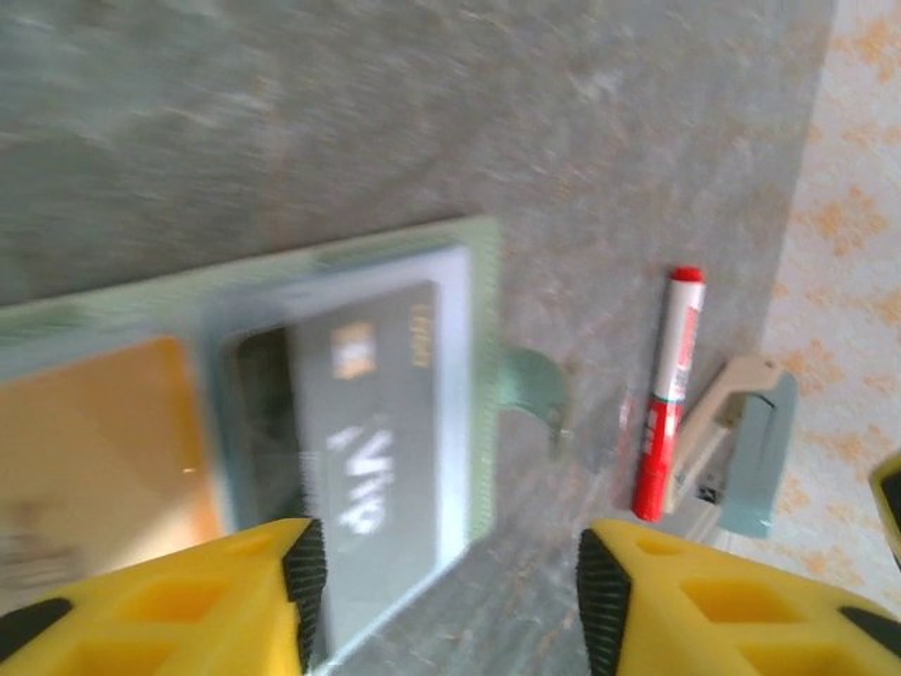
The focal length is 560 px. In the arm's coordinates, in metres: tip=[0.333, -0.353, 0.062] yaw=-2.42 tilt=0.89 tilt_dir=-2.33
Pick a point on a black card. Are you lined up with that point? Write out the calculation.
Black card: pixel (369, 409)
Going straight down, the gripper lands at: (315, 466)
Gap right in the image: about 0.016 m
Gap up in the image: about 0.007 m
Image right, in the arm's axes = (cos(yaw), sin(yaw)) = (cos(-2.42), sin(-2.42)) = (-0.751, -0.661)
Image up, in the arm's axes = (-sin(yaw), cos(yaw)) = (0.661, -0.751)
Move = gap right * image right + gap up * image up = 0.016 * (-0.751, -0.661) + 0.007 * (0.661, -0.751) = (-0.007, -0.016) m
New position = tip + move = (0.333, -0.353) + (-0.007, -0.016) = (0.326, -0.369) m
Distance to move = sqrt((-0.007)^2 + (-0.016)^2) = 0.017 m
Lined up (within 0.02 m)? 0.017 < 0.02, so yes
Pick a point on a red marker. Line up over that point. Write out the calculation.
Red marker: pixel (665, 395)
Going straight down, the gripper lands at: (315, 466)
Gap right in the image: about 0.211 m
Gap up in the image: about -0.070 m, after correcting for the viewing angle (in raw pixels, the point is above the landing spot)
Image right, in the arm's axes = (cos(yaw), sin(yaw)) = (cos(-2.42), sin(-2.42)) = (-0.751, -0.661)
Image up, in the arm's axes = (-sin(yaw), cos(yaw)) = (0.661, -0.751)
Move = gap right * image right + gap up * image up = 0.211 * (-0.751, -0.661) + (-0.070) * (0.661, -0.751) = (-0.205, -0.087) m
New position = tip + move = (0.333, -0.353) + (-0.205, -0.087) = (0.128, -0.440) m
Distance to move = sqrt((-0.205)^2 + (-0.087)^2) = 0.223 m
Lined up before the move (within 0.02 m)? 0.223 >= 0.02, so no
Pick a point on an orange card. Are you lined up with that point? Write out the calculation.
Orange card: pixel (99, 437)
Going straight down, the gripper lands at: (315, 466)
Gap right in the image: about -0.035 m
Gap up in the image: about 0.023 m
Image right, in the arm's axes = (cos(yaw), sin(yaw)) = (cos(-2.42), sin(-2.42)) = (-0.751, -0.661)
Image up, in the arm's axes = (-sin(yaw), cos(yaw)) = (0.661, -0.751)
Move = gap right * image right + gap up * image up = -0.035 * (-0.751, -0.661) + 0.023 * (0.661, -0.751) = (0.041, 0.006) m
New position = tip + move = (0.333, -0.353) + (0.041, 0.006) = (0.374, -0.347) m
Distance to move = sqrt(0.041^2 + 0.006^2) = 0.041 m
Lined up (within 0.02 m)? 0.041 >= 0.02, so no
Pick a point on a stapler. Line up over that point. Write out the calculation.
Stapler: pixel (742, 440)
Going straight down, the gripper lands at: (315, 466)
Gap right in the image: about 0.289 m
Gap up in the image: about -0.125 m, after correcting for the viewing angle (in raw pixels, the point is above the landing spot)
Image right, in the arm's axes = (cos(yaw), sin(yaw)) = (cos(-2.42), sin(-2.42)) = (-0.751, -0.661)
Image up, in the arm's axes = (-sin(yaw), cos(yaw)) = (0.661, -0.751)
Move = gap right * image right + gap up * image up = 0.289 * (-0.751, -0.661) + (-0.125) * (0.661, -0.751) = (-0.300, -0.097) m
New position = tip + move = (0.333, -0.353) + (-0.300, -0.097) = (0.033, -0.450) m
Distance to move = sqrt((-0.300)^2 + (-0.097)^2) = 0.315 m
Lined up before the move (within 0.02 m)? 0.315 >= 0.02, so no
